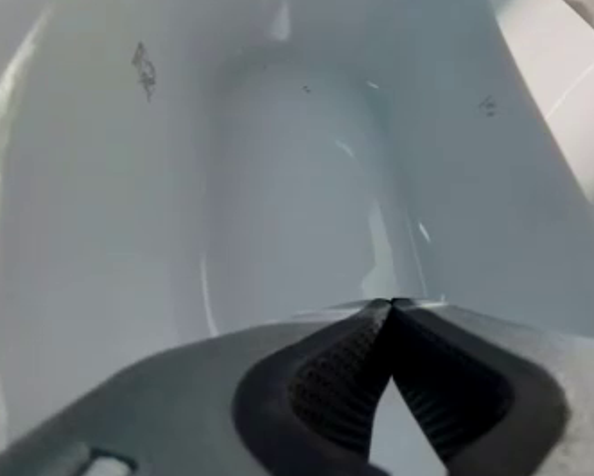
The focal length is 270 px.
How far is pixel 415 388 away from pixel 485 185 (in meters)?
0.392

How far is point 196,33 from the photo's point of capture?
44.6 centimetres

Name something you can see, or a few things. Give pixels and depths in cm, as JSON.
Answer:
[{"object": "tub", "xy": [268, 166], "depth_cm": 50.1}]

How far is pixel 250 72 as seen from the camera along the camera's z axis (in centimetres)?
58.8

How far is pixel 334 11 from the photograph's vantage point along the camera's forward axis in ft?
1.641

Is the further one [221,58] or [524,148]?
[221,58]

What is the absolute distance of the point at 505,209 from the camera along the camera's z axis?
0.328m

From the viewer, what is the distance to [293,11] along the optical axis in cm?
50.6

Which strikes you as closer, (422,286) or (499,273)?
(499,273)

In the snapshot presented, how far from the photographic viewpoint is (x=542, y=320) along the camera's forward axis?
268 mm

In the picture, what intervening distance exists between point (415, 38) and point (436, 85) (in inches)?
5.94

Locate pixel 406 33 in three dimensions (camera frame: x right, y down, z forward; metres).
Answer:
(0.233, -0.485, 0.488)

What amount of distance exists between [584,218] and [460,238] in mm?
206

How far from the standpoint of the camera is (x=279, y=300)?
0.409m

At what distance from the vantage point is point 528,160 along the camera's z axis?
28.7cm

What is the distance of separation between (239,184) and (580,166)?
52.7cm

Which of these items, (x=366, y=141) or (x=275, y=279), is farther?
(x=366, y=141)

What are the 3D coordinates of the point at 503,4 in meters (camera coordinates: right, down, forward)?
(0.362, -0.436, 0.284)
